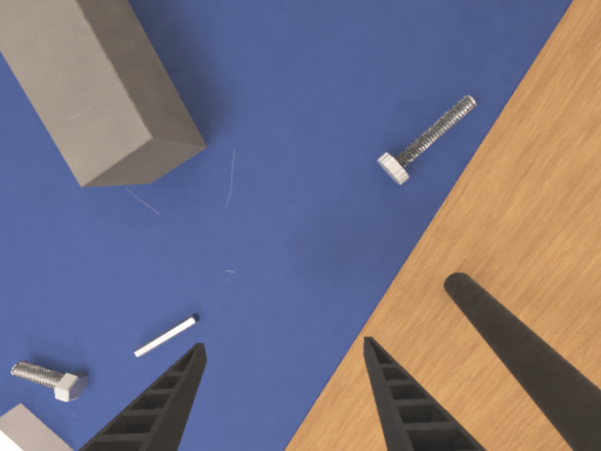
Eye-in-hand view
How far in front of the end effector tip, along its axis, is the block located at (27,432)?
That'd be 0.077 m.
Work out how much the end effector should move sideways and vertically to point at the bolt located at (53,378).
That's 0.196 m left and 0.104 m down.
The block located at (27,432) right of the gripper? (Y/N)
N
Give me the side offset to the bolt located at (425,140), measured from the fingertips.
Should be 0.073 m right.
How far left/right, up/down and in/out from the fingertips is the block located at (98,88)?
To get to the block located at (98,88): 0.088 m left, 0.108 m up and 0.048 m forward.
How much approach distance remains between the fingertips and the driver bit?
I'd say 0.071 m.
